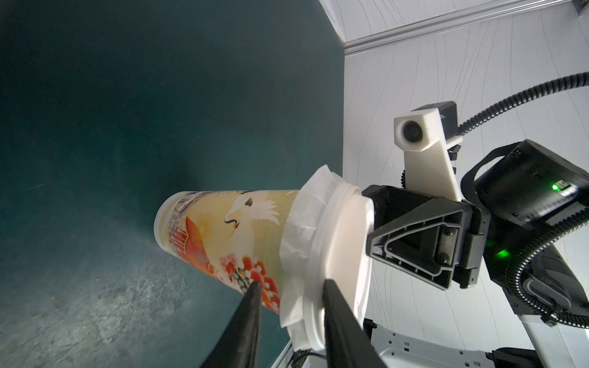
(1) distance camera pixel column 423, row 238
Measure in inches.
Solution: Along the camera's viewing axis, pixel column 423, row 238 is 6.7 inches out.
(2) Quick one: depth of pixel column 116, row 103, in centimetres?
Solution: The camera is separated from pixel column 116, row 103 by 15.7 centimetres.
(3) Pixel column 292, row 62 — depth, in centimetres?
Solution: The distance from the camera to pixel column 292, row 62 is 37.5 centimetres.
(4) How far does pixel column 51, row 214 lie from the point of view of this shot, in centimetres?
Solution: Pixel column 51, row 214 is at a depth of 13.1 centimetres.
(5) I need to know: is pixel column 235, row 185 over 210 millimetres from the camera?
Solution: Yes.
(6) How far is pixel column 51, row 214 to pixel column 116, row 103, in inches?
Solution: The actual distance between pixel column 51, row 214 and pixel column 116, row 103 is close to 3.2 inches.
